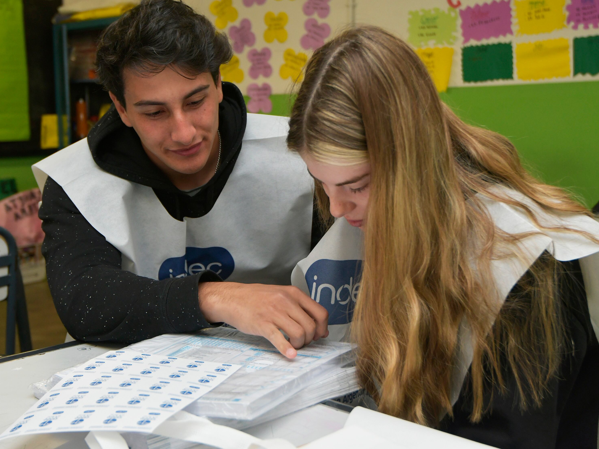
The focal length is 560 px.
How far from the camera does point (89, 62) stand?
12.2 feet

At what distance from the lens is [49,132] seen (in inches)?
150

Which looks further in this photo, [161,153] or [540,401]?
[161,153]

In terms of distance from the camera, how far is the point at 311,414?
72 centimetres

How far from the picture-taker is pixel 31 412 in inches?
26.1

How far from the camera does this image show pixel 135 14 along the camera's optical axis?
123 centimetres

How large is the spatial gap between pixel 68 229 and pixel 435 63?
163cm

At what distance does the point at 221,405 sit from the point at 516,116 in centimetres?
182

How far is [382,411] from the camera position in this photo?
0.76 metres

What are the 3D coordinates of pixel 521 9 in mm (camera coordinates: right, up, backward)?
(793, 767, -2018)

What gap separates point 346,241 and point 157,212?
506mm

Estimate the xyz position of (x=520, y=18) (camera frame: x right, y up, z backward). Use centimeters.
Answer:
(79, 74, -203)

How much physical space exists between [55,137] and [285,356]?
11.7ft

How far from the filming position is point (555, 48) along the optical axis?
1970 millimetres

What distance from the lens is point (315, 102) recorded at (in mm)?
783

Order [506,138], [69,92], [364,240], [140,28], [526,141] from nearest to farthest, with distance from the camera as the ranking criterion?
[364,240] < [506,138] < [140,28] < [526,141] < [69,92]

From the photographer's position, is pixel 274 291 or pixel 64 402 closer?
pixel 64 402

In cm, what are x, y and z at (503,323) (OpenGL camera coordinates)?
(27, -13, -74)

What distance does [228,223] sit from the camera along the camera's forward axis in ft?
4.62

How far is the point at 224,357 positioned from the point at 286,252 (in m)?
0.66

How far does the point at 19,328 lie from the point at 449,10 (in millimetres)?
1906

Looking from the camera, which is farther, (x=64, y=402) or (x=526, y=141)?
(x=526, y=141)

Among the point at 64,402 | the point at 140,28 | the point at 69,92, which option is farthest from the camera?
the point at 69,92
